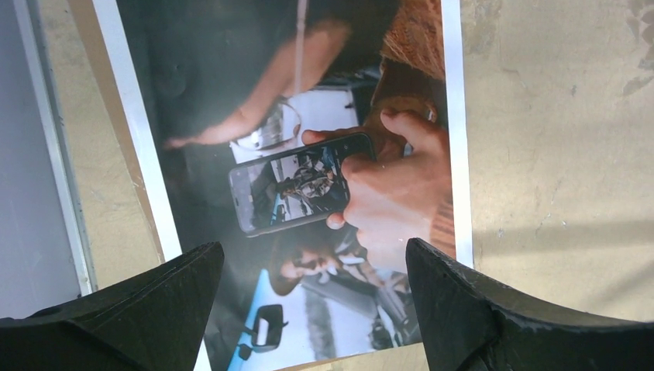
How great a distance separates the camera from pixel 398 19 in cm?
28.8

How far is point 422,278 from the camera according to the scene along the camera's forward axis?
0.122 m

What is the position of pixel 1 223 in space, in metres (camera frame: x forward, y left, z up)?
(0.287, 0.280, -0.032)

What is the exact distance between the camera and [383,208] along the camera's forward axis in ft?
1.057

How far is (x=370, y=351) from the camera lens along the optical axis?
1.172 ft

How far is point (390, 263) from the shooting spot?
1.097 ft

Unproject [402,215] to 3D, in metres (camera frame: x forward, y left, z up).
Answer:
(0.325, -0.074, -0.029)

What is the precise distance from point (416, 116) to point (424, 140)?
0.023 metres

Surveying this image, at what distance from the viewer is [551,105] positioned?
32.1 cm

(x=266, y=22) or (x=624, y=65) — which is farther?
(x=624, y=65)

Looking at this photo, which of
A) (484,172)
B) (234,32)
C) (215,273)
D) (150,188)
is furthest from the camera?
(484,172)

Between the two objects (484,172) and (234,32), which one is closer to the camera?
(234,32)

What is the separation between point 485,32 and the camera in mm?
302

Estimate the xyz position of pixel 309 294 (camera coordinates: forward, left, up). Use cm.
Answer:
(33.4, 1.7, -11.0)

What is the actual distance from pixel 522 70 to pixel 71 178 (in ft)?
1.415

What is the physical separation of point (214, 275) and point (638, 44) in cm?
42.6

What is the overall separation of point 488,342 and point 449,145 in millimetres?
262

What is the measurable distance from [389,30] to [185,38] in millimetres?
173

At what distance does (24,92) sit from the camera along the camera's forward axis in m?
0.295

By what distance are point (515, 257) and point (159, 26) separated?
0.406 m

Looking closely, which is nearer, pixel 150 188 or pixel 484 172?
pixel 150 188

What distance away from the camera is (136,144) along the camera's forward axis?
29.2cm

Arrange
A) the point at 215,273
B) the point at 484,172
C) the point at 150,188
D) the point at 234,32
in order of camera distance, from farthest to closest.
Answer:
the point at 484,172, the point at 150,188, the point at 234,32, the point at 215,273
